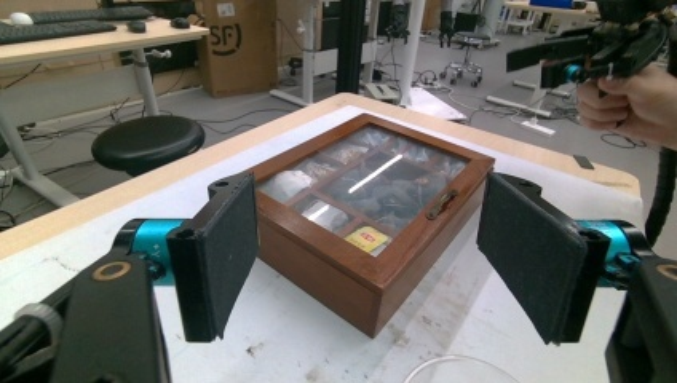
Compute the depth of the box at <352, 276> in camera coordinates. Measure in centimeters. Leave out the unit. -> 25.7
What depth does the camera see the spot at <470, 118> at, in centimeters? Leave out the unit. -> 237.3
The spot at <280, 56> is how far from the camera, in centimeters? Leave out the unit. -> 290.5
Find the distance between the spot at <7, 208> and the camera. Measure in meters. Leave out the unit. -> 1.383
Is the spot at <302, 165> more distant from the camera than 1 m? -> no
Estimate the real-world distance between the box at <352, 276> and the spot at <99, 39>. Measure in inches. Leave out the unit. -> 54.4
